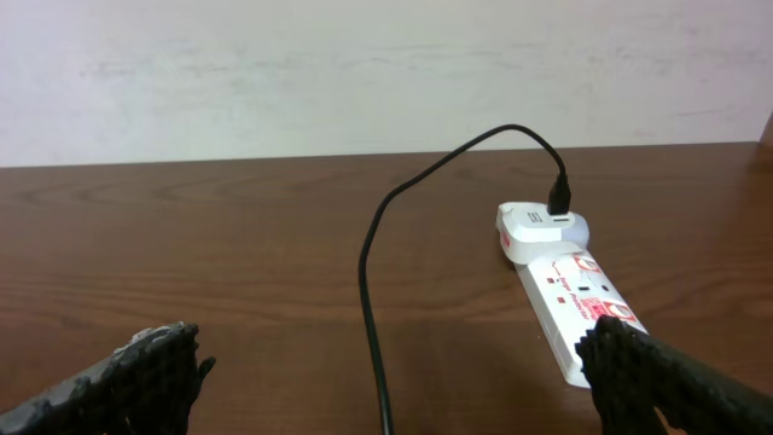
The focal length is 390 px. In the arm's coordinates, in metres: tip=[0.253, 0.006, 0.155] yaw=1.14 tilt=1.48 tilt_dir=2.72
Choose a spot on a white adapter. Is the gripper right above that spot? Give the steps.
White adapter: at (573, 294)
Going straight down, the gripper lands: below the image
Offset right in the image: about 0.136 m
Offset up in the image: about 0.165 m
Image right, in the arm's axes = (cos(yaw), sin(yaw)) = (cos(1.14), sin(1.14)) = (0.418, 0.909)
Image up, in the arm's axes = (-sin(yaw), cos(yaw)) = (-0.909, 0.418)
Move = offset right * image right + offset up * image up = 0.136 * (0.418, 0.909) + 0.165 * (-0.909, 0.418) = (-0.093, 0.193) m
Goal = tip + move = (0.253, 0.006) + (-0.093, 0.193) = (0.160, 0.199) m
Length of the move = sqrt((-0.093)^2 + 0.193^2) = 0.214 m
Lined up (within 0.02 m)? 0.214 >= 0.02, so no
